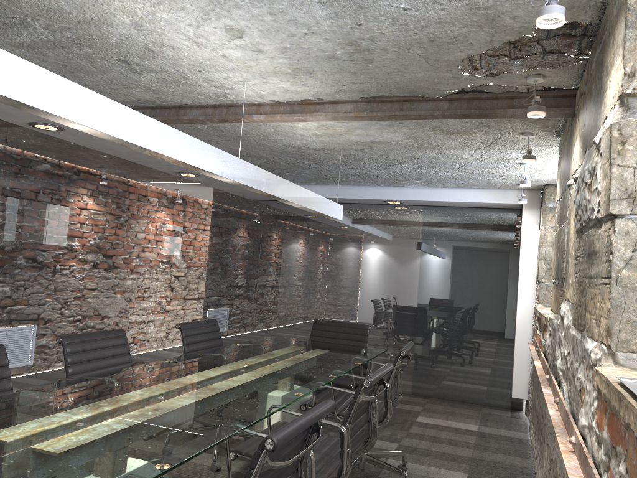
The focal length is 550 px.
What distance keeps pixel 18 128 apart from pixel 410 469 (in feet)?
12.1

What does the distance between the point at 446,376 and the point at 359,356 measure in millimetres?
2508

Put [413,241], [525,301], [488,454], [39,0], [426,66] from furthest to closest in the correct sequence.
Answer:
[413,241] > [525,301] > [488,454] > [426,66] > [39,0]

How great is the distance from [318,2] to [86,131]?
0.87 meters

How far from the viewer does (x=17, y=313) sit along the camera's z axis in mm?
4191

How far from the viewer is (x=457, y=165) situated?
4385 mm

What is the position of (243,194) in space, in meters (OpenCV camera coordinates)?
(-0.84, -0.50, 6.16)

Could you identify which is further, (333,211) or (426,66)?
(333,211)

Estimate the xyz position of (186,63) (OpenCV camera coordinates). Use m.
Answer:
(-0.61, -0.81, 2.55)

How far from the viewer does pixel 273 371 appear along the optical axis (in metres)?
2.85

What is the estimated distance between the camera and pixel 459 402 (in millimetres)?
5639

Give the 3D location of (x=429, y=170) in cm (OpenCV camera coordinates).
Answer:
(94, -58, 468)

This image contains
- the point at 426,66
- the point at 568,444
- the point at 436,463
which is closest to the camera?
the point at 568,444

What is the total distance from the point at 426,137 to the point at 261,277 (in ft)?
11.3

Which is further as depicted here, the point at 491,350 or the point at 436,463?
the point at 491,350

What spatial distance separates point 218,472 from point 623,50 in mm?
2985

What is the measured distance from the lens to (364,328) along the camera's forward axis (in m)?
4.40

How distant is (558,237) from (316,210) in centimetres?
148

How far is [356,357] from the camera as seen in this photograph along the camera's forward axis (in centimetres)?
351

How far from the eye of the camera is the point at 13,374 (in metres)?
4.20

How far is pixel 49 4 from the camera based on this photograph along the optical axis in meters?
2.04

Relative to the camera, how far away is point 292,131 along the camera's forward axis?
3677 millimetres

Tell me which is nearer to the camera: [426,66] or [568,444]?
[568,444]
